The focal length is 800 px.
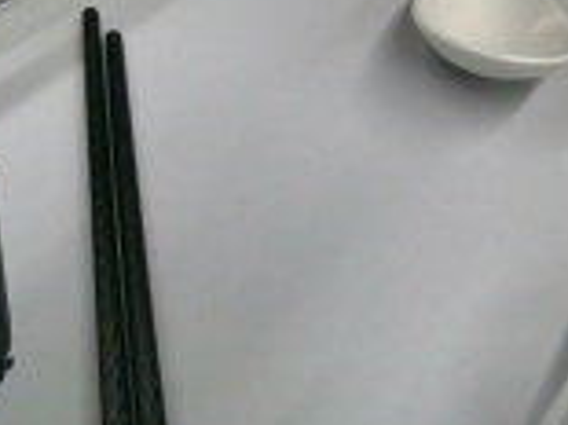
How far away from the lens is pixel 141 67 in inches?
7.74

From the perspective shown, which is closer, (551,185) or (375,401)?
(375,401)

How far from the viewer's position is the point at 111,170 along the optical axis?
0.18 m

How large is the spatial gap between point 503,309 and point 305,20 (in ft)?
0.31

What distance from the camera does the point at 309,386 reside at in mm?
148

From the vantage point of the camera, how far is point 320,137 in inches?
7.30

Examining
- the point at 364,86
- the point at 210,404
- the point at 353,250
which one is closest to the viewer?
the point at 210,404

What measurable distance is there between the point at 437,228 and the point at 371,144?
27 millimetres

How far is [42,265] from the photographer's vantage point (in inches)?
6.35

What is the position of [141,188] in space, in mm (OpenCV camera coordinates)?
(-31, -5, 174)

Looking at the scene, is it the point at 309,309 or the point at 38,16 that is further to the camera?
the point at 38,16

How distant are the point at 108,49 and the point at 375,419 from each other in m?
0.11

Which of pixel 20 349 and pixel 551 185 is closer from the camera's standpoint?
pixel 20 349

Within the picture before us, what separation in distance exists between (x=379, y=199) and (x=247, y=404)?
0.180 feet

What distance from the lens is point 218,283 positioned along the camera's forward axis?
16.0cm

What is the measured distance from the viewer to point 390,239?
169 mm

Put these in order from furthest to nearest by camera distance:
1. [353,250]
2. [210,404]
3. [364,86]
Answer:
[364,86]
[353,250]
[210,404]

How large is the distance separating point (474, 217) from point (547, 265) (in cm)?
1.8

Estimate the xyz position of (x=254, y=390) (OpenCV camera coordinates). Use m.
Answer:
(-0.005, 0.032, 0.147)

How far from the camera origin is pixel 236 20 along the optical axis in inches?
8.24

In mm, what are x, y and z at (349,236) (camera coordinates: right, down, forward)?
(14, 5, 169)

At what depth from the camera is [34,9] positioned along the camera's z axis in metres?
0.21

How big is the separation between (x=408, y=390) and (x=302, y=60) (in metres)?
0.09
